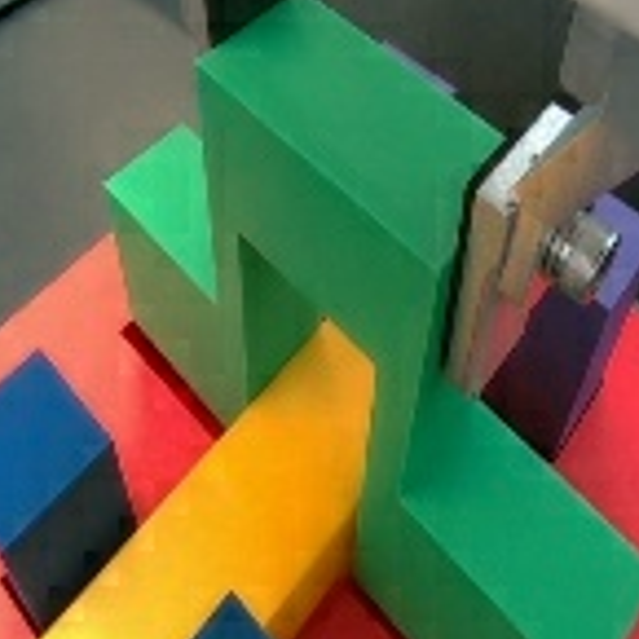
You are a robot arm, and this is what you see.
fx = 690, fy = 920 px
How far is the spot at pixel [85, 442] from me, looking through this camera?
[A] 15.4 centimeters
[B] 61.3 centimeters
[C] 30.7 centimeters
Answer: A
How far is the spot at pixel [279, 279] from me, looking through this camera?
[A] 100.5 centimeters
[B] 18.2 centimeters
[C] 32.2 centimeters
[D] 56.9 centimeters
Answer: B
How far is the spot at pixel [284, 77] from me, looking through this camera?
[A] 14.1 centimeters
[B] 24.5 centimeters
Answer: A
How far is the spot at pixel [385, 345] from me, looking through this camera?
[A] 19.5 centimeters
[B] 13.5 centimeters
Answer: B
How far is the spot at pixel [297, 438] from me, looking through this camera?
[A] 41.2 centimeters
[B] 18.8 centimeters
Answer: B
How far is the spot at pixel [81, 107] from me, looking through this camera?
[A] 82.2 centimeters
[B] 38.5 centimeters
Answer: B
